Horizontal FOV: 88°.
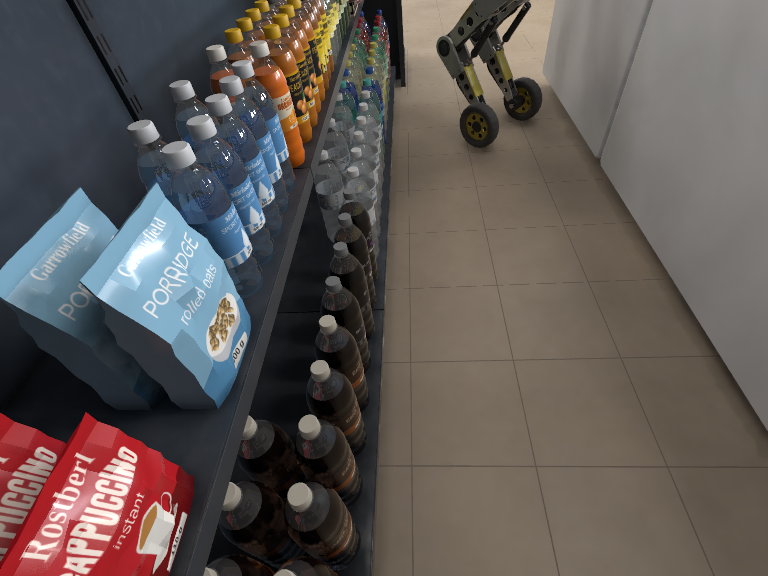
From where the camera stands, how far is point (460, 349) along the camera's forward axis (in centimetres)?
121.2

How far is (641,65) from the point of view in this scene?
52.99 inches

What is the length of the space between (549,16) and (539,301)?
3.201 meters

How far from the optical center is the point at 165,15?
868mm

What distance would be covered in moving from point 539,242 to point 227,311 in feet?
4.236

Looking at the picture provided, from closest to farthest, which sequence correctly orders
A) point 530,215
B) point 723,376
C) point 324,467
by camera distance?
point 324,467
point 723,376
point 530,215

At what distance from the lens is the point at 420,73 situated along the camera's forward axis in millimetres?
2753

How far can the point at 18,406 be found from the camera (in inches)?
19.76

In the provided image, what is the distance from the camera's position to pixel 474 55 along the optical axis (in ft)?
5.933

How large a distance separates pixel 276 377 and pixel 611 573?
85.4 cm

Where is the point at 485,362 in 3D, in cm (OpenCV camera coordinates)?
(29.8, 21.9, 117.4)

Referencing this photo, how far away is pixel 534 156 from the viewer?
1.904 metres

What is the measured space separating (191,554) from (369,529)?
0.497 metres

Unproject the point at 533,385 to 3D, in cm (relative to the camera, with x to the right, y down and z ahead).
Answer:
(41.5, 27.1, 111.0)

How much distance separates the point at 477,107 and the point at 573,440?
1496 millimetres

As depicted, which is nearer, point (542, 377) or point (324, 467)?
point (324, 467)

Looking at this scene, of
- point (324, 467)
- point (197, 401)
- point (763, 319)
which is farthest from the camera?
point (763, 319)

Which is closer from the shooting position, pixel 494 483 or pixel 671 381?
pixel 494 483

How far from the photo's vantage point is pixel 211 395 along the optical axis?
45.4 centimetres

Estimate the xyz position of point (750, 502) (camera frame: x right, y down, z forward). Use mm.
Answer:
(803, 470, 876)

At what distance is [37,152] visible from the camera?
56.3cm

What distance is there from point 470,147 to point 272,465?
70.86 inches

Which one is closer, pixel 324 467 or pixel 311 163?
pixel 324 467
